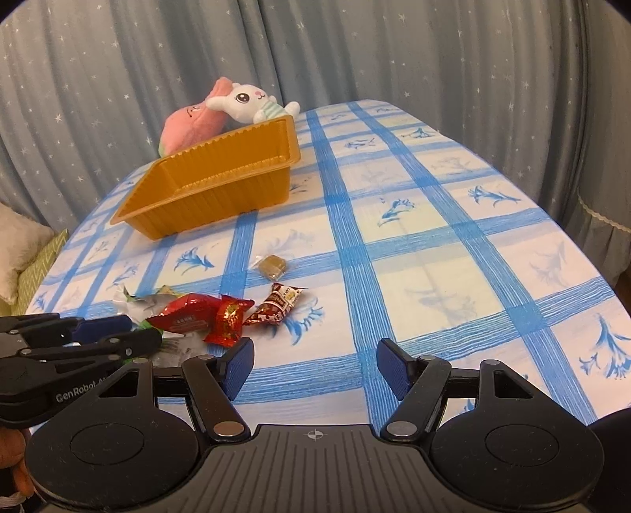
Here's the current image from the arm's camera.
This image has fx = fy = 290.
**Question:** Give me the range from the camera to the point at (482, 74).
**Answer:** Its depth is about 72.5 centimetres.

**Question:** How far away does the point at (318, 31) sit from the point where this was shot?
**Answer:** Looks like 62.1 centimetres.

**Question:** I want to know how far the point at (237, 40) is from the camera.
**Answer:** 58.1 centimetres, roughly.

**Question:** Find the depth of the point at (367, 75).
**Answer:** Somewhere near 73.1 centimetres.

